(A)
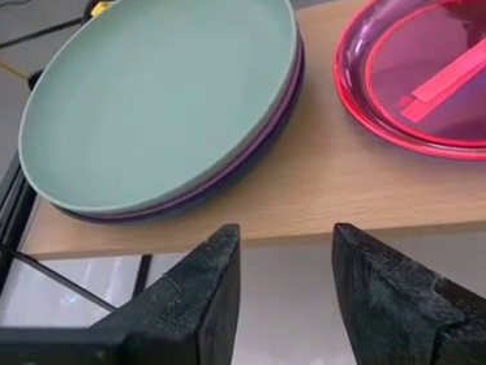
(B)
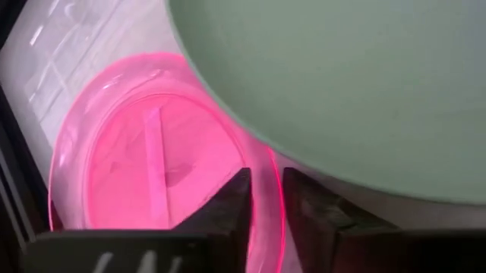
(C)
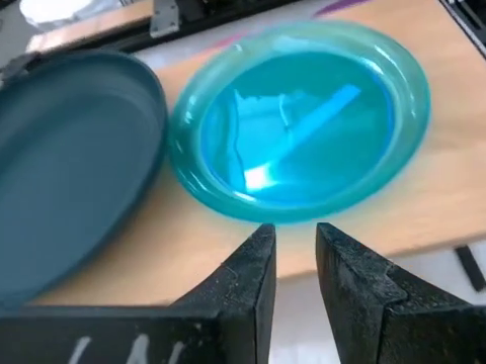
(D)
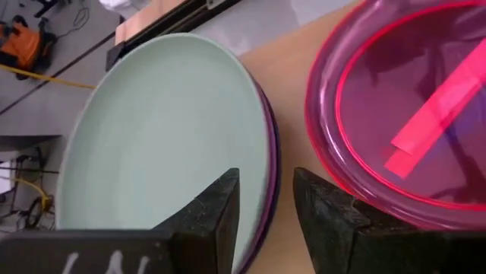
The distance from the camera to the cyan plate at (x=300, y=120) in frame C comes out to 21.0 cm.
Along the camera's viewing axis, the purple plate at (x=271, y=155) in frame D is 14.0 cm out.
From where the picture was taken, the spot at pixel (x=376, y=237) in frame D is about 5.1 cm away.
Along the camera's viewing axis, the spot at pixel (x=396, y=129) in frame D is 14.7 cm out.
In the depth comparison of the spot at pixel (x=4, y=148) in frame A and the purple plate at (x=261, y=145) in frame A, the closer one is the purple plate at (x=261, y=145) in frame A.
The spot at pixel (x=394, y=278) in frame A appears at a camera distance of 7.5 cm.
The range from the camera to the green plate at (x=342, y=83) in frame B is 10.2 cm.
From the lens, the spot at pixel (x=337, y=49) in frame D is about 16.7 cm away.
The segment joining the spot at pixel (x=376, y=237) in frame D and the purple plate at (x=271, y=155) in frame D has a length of 9.0 cm.
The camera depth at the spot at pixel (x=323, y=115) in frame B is 10.7 cm.
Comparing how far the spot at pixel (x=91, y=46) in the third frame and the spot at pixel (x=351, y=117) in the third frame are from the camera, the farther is the spot at pixel (x=91, y=46) in the third frame.
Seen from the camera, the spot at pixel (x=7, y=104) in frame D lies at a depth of 322.4 cm.
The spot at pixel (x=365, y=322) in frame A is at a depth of 8.6 cm.
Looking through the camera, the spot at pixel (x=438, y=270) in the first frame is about 33.9 cm away.
